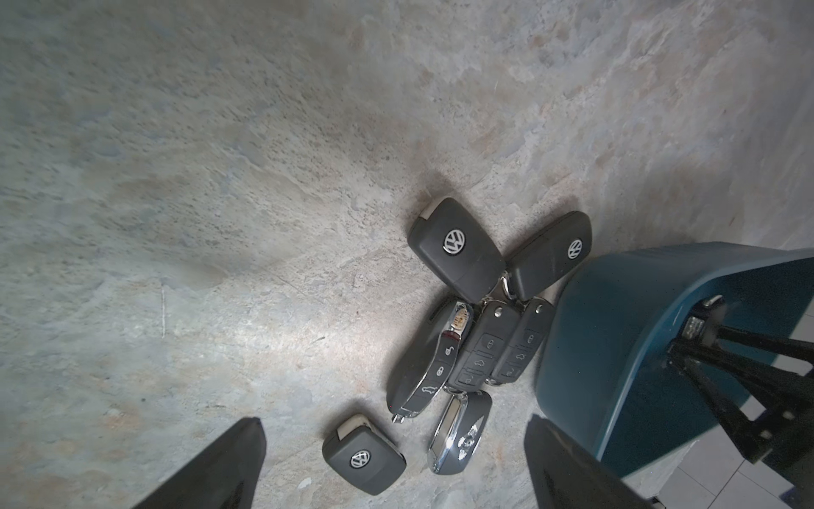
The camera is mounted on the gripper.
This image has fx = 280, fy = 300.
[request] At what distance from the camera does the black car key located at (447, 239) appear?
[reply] 14.3 centimetres
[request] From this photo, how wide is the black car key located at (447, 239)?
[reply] 3.3 centimetres
